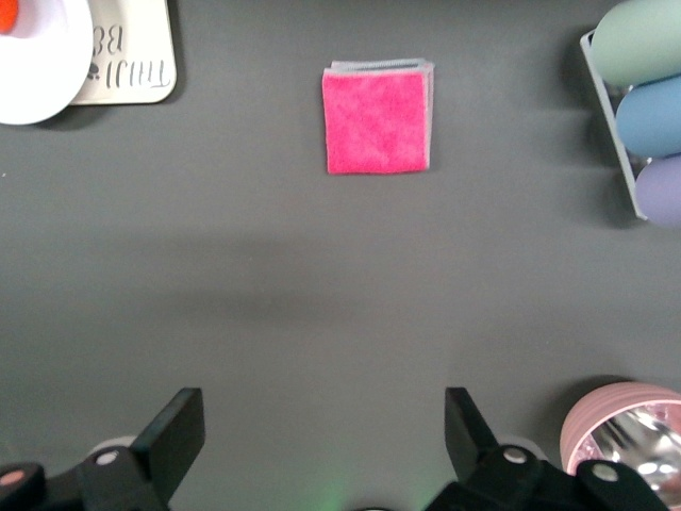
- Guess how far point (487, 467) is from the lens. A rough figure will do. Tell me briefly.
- From the viewpoint of this photo, point (487, 467) is 10 centimetres away.
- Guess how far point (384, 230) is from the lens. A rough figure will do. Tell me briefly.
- From the viewpoint of this photo, point (384, 230) is 52 centimetres away.
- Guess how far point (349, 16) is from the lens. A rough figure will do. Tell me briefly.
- From the viewpoint of this photo, point (349, 16) is 45 centimetres away.
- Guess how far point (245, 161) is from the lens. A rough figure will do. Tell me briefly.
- From the viewpoint of this photo, point (245, 161) is 51 centimetres away.
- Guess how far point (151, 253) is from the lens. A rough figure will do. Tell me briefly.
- From the viewpoint of this photo, point (151, 253) is 55 centimetres away.
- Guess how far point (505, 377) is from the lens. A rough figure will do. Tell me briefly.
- From the viewpoint of this photo, point (505, 377) is 57 centimetres away.
